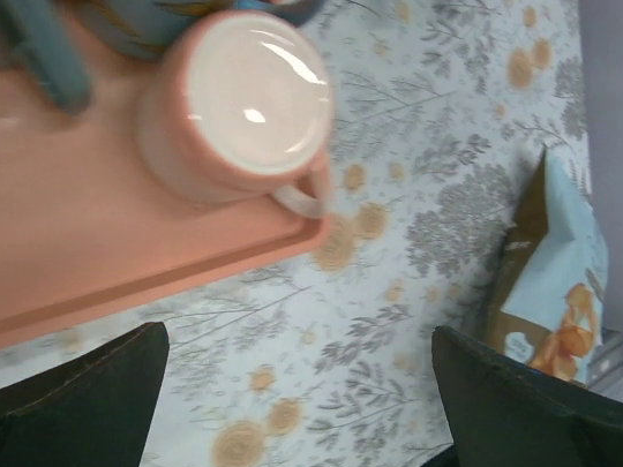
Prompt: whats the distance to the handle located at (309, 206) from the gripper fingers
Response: 0.164 metres

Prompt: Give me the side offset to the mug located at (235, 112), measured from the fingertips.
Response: 0.029 metres left

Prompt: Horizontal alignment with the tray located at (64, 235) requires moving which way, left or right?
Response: left

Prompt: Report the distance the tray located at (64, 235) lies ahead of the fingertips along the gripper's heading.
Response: 0.098 metres

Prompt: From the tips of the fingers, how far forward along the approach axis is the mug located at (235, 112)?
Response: 0.105 metres

